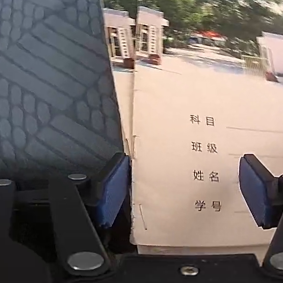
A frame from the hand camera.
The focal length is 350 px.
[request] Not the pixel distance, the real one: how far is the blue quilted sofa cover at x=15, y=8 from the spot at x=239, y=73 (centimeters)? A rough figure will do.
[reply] around 18cm
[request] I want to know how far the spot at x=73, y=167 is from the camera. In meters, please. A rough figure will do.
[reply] around 0.21m
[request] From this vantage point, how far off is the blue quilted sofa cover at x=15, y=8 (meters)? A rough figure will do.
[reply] around 0.24m
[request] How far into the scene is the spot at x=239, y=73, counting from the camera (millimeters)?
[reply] around 197mm
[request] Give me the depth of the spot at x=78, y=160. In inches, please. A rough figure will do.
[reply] around 8in
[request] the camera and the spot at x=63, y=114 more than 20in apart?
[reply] no
